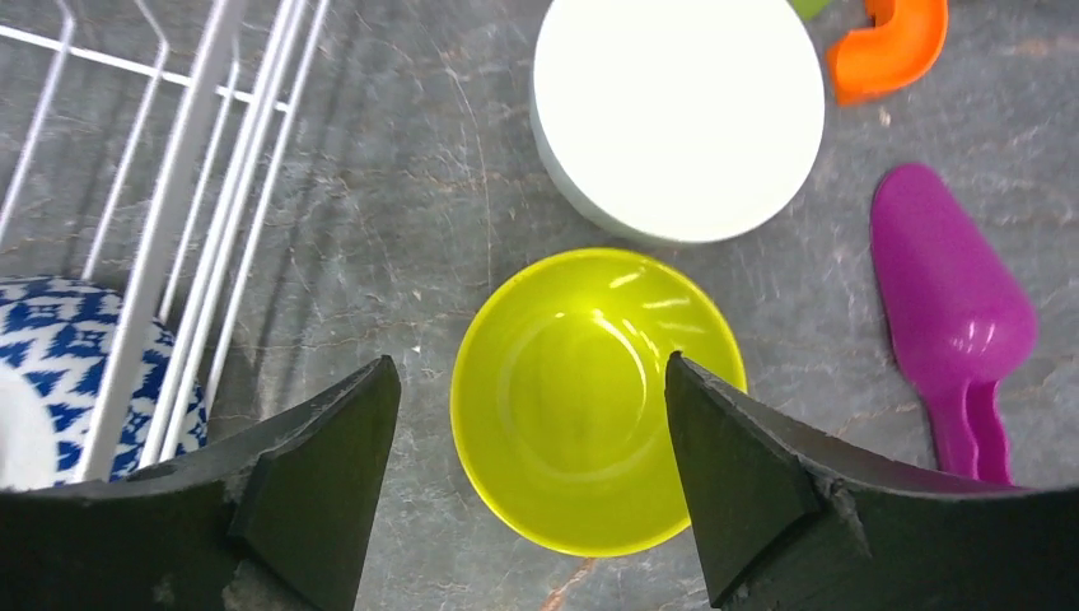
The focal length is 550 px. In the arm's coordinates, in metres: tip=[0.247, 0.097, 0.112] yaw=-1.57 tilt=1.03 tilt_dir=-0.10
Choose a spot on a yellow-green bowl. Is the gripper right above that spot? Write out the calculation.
Yellow-green bowl: pixel (598, 397)
Going straight down, the gripper lands at: (501, 373)
Gap right in the picture ≈ 0.043 m
Gap up in the picture ≈ -0.011 m
Picture right, in the arm's axes = (cos(yaw), sin(yaw)) = (cos(-1.57), sin(-1.57)) = (0.001, -1.000)
Picture up, in the arm's axes = (-sin(yaw), cos(yaw)) = (1.000, 0.001)
Move = gap right × picture right + gap up × picture up = 0.043 × (0.001, -1.000) + (-0.011) × (1.000, 0.001) = (-0.011, -0.043) m
Target = tip + move = (0.247, 0.097) + (-0.011, -0.043) = (0.236, 0.054) m
Length of the move = √((-0.011)² + (-0.043)²) = 0.044 m
Lined up (within 0.02 m)? 0.044 ≥ 0.02, so no
